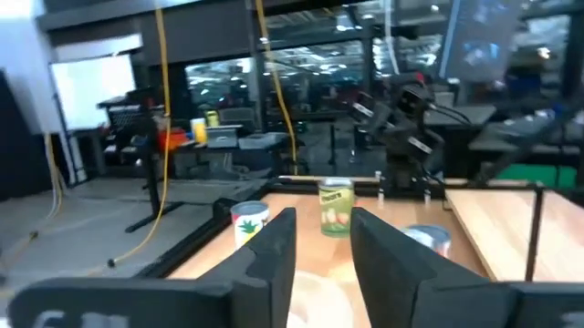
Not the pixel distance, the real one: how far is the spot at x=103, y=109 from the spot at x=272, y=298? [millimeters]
about 2537 millimeters
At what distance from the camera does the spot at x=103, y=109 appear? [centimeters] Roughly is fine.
about 214 centimeters
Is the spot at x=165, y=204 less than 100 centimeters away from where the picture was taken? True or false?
false
